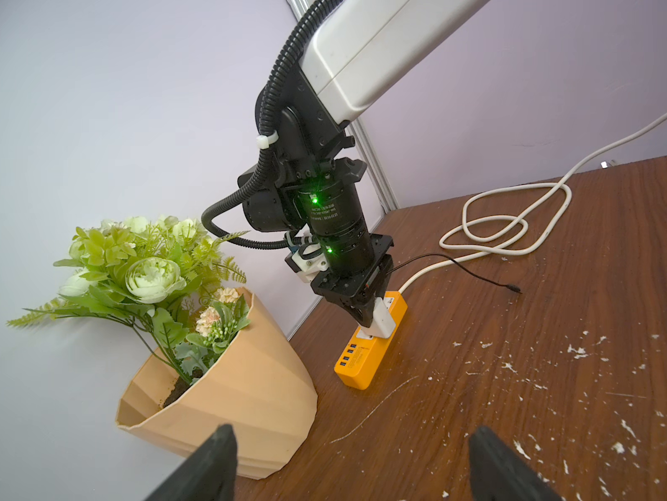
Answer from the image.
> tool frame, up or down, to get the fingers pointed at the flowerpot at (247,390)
down
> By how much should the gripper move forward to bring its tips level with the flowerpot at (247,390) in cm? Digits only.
15.6
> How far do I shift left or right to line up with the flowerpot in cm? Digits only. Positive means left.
11.1
